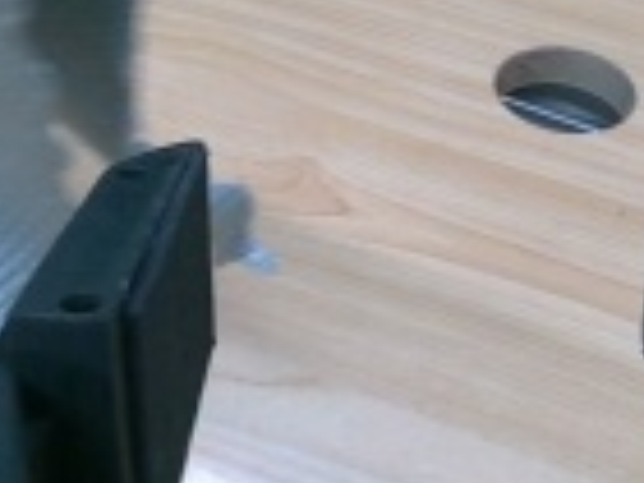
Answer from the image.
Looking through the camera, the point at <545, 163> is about 321 millimetres away.
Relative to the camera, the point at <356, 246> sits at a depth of 298 millimetres.
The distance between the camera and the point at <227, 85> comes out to 352 millimetres.
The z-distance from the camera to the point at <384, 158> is 325 millimetres.
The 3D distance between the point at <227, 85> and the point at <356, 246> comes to 90 millimetres.
